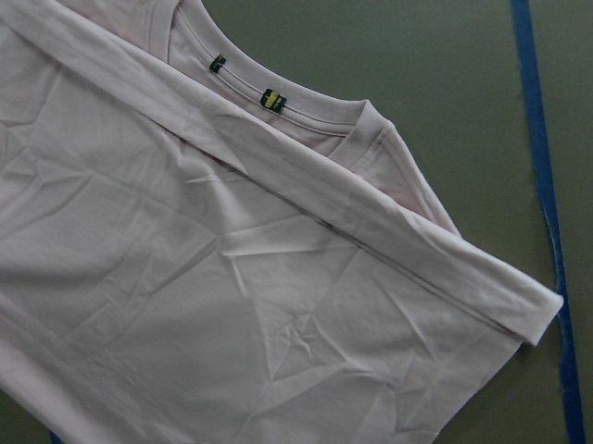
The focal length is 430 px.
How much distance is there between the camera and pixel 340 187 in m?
0.282

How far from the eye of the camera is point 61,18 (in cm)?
33.1

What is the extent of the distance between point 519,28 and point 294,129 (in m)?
0.150

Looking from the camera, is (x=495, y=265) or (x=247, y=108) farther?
(x=247, y=108)

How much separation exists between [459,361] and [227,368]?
0.158 meters

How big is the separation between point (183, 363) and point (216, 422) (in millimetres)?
48

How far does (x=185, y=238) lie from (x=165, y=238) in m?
0.016

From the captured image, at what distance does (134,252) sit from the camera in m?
0.320

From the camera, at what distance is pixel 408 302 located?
280mm

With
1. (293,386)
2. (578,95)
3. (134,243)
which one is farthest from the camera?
(134,243)

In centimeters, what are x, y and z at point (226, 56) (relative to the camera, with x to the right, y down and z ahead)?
(-5.0, -11.6, 30.3)

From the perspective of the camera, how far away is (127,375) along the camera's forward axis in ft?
1.071

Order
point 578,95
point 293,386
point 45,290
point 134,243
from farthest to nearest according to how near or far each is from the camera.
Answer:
point 45,290
point 134,243
point 293,386
point 578,95

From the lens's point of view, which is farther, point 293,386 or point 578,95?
point 293,386

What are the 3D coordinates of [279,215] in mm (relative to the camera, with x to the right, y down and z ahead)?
(-13, -4, 300)

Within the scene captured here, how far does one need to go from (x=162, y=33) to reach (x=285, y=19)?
0.092 m

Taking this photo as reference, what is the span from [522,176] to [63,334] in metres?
0.353

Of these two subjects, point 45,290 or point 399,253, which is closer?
point 399,253

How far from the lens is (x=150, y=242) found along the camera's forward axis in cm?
31.8

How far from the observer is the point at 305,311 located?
296 millimetres

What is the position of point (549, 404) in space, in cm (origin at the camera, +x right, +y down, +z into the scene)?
(15.6, 11.4, 26.3)

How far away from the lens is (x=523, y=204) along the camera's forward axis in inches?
10.29

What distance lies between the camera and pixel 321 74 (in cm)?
28.8
